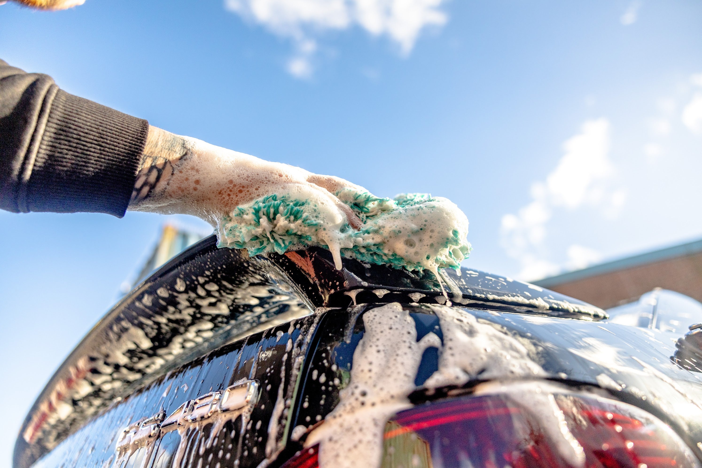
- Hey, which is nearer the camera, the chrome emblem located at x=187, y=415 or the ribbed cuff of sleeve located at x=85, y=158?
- the chrome emblem
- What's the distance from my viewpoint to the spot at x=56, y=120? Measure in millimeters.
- 367mm
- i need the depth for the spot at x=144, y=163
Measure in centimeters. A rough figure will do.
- 41cm
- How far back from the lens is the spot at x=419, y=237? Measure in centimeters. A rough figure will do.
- 37cm
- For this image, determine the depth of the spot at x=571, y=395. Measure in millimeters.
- 250mm
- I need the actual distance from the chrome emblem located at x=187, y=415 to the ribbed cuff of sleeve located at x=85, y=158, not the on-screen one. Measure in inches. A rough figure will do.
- 9in
